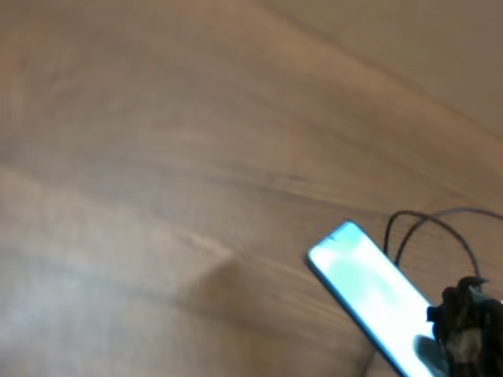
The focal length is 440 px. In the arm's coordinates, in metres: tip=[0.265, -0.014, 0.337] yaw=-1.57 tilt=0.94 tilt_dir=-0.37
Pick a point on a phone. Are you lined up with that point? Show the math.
Phone: at (366, 282)
Spot straight below the gripper: (22, 330)
Gap right in the image: about 0.236 m
Gap up in the image: about 0.038 m
Image right, in the arm's axes = (cos(yaw), sin(yaw)) = (cos(-1.57), sin(-1.57)) = (0.001, -1.000)
Image up, in the arm's axes = (-sin(yaw), cos(yaw)) = (1.000, 0.001)
Move = gap right * image right + gap up * image up = 0.236 * (0.001, -1.000) + 0.038 * (1.000, 0.001) = (0.038, -0.236) m
New position = tip + move = (0.265, -0.014) + (0.038, -0.236) = (0.303, -0.250) m
Length of the move = sqrt(0.038^2 + (-0.236)^2) = 0.239 m
Lined up (within 0.02 m)? 0.239 >= 0.02, so no
